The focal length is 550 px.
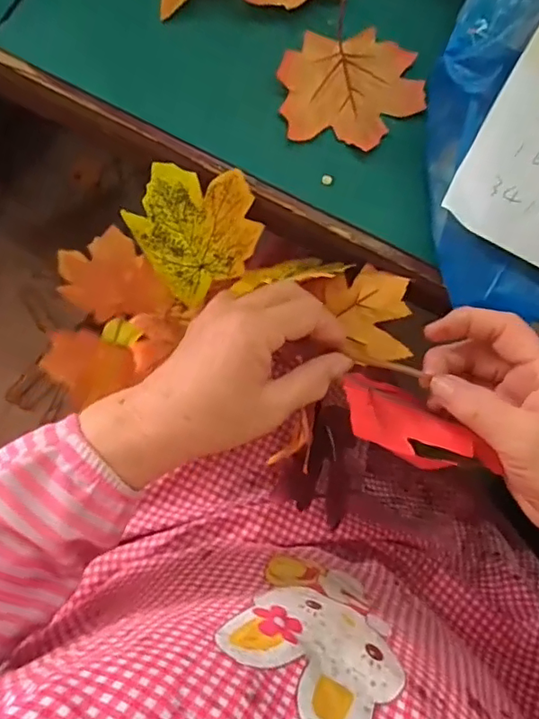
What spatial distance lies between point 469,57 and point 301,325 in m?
0.169

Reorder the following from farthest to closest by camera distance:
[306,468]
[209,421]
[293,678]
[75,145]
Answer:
[75,145], [306,468], [209,421], [293,678]

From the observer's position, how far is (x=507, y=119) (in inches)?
11.41

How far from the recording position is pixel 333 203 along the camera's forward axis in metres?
0.349

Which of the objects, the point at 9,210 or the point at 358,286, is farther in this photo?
the point at 9,210

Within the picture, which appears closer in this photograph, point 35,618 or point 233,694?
point 233,694

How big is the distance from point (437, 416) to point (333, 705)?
0.158 meters

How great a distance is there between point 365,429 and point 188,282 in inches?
5.58

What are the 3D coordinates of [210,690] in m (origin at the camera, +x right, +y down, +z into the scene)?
(-0.020, 0.114, 0.189)

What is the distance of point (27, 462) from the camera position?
26.4 cm

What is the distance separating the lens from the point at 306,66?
35.7 centimetres

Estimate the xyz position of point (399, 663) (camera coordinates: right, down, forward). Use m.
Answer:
(0.061, 0.143, 0.258)

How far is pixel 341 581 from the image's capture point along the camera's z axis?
0.326 metres

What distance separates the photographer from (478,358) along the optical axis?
317 millimetres

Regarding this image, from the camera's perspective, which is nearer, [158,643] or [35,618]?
[158,643]

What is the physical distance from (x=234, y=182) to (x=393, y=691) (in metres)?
0.282

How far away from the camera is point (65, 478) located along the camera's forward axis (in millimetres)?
268

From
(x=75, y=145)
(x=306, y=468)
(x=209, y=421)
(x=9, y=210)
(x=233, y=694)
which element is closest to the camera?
(x=233, y=694)

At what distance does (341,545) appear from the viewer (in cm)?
41.0

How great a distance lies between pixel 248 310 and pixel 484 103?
0.169m

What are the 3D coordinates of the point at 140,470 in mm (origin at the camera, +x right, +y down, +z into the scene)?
(-66, 57, 282)

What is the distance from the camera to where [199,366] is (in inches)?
11.25

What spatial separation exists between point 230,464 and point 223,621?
0.162 meters
